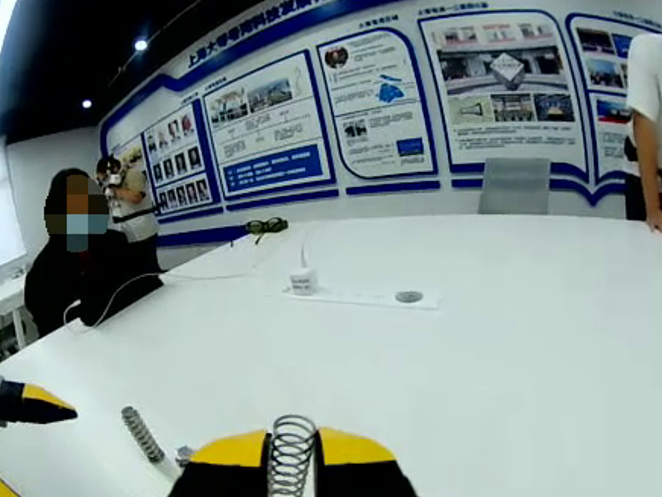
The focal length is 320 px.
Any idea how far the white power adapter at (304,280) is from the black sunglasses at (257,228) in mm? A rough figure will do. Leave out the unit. 659
